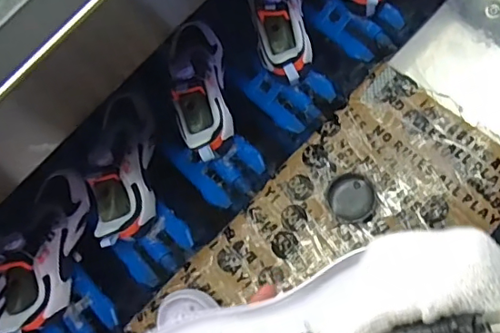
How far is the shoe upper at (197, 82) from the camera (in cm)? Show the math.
Opposite edges: (188, 22), (209, 161)
Real size ~ 18.8 cm
Size in pixels = sqrt((209 - 188)**2 + (161 - 22)**2) = 141 px
Focal length ~ 520 px
Distance from the camera = focal length * real size / size in pixels = 520 * 18.8 / 141 = 69.3 cm
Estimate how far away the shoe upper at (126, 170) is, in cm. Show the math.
Opposite edges: (118, 94), (123, 239)
Real size ~ 18.9 cm
Size in pixels = sqrt((123 - 118)**2 + (239 - 94)**2) = 145 px
Distance from the camera = focal length * real size / size in pixels = 520 * 18.9 / 145 = 67.8 cm
